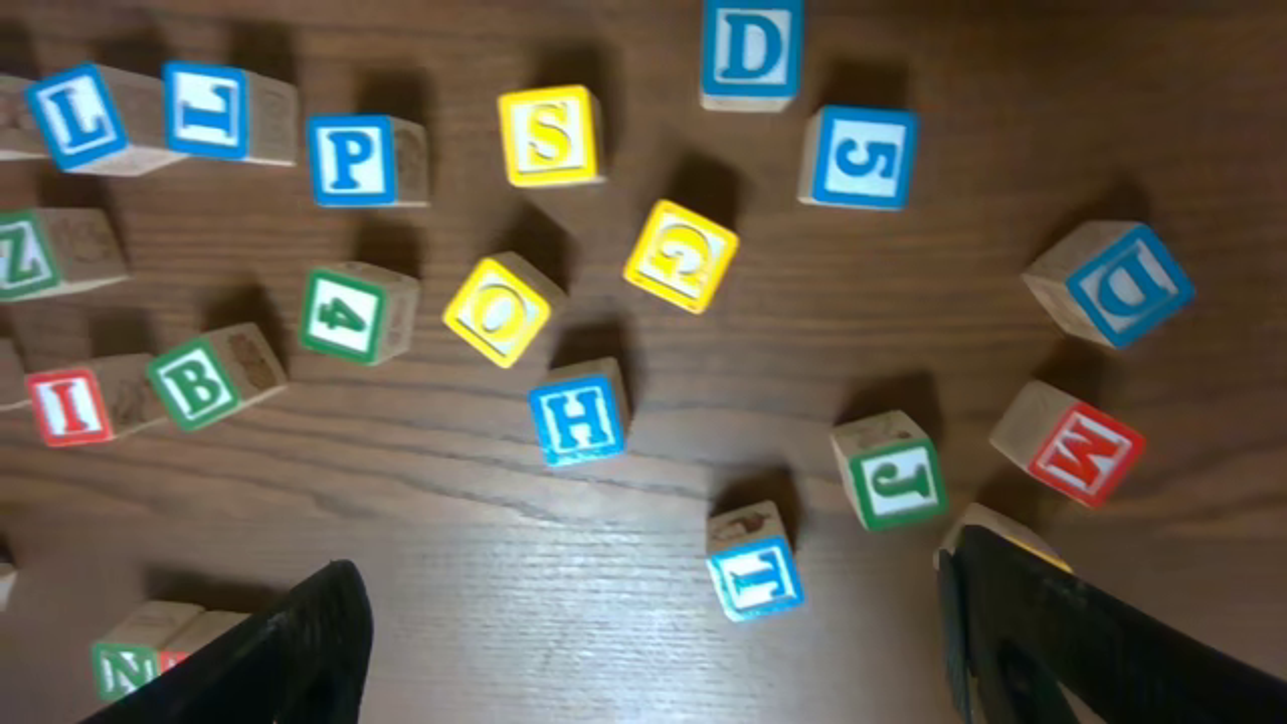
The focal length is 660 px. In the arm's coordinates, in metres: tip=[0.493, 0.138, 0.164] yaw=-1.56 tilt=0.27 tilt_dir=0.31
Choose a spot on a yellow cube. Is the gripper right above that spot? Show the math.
Yellow cube: at (686, 248)
Where the gripper would land: (674, 376)
Offset right in the picture ≈ 0.004 m
Offset up in the picture ≈ 0.051 m
Picture right, in the arm's axes = (cos(yaw), sin(yaw)) = (cos(-1.56), sin(-1.56)) = (0.011, -1.000)
Picture up, in the arm's axes = (-sin(yaw), cos(yaw)) = (1.000, 0.011)
Move = offset right · picture right + offset up · picture up = 0.004 · (0.011, -1.000) + 0.051 · (1.000, 0.011) = (0.051, -0.003) m
Target = tip + move = (0.493, 0.138) + (0.051, -0.003) = (0.544, 0.135) m
Length of the move = √(0.051² + (-0.003)²) = 0.051 m
Lined up (within 0.02 m)? 0.051 ≥ 0.02, so no
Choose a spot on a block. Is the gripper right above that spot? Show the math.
Block: at (1111, 284)
Where the gripper would land: (674, 376)
Offset right in the picture ≈ 0.142 m
Offset up in the picture ≈ 0.040 m
Picture right, in the arm's axes = (cos(yaw), sin(yaw)) = (cos(-1.56), sin(-1.56)) = (0.011, -1.000)
Picture up, in the arm's axes = (-sin(yaw), cos(yaw)) = (1.000, 0.011)
Move = offset right · picture right + offset up · picture up = 0.142 · (0.011, -1.000) + 0.040 · (1.000, 0.011) = (0.042, -0.142) m
Target = tip + move = (0.493, 0.138) + (0.042, -0.142) = (0.535, -0.004) m
Length of the move = √(0.042² + (-0.142)²) = 0.148 m
Lined up (within 0.02 m)? 0.148 ≥ 0.02, so no
